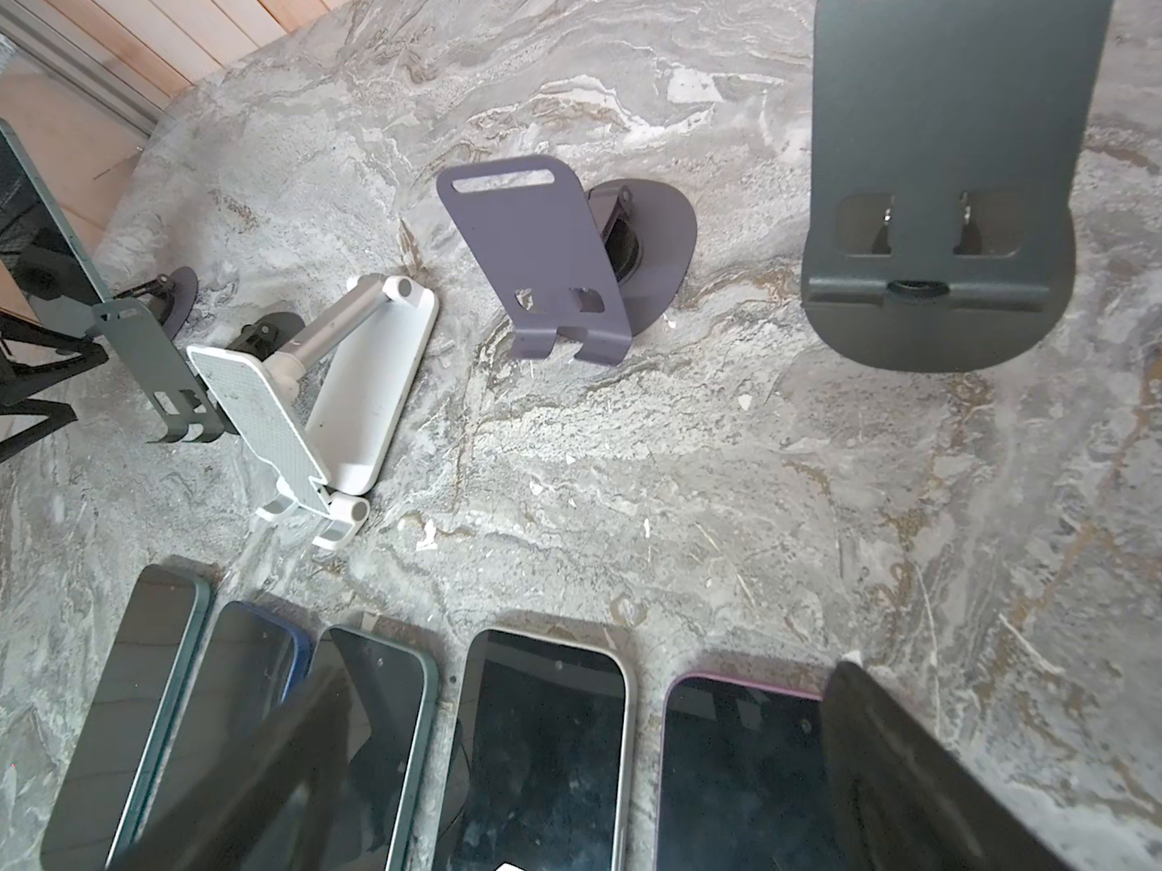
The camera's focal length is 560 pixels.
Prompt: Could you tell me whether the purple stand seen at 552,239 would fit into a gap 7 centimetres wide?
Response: no

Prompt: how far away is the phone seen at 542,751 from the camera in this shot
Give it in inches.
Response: approximately 7.6 inches

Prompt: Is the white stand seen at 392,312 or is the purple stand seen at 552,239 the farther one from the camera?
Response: the white stand

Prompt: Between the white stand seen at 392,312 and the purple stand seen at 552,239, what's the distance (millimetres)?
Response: approximately 150 millimetres

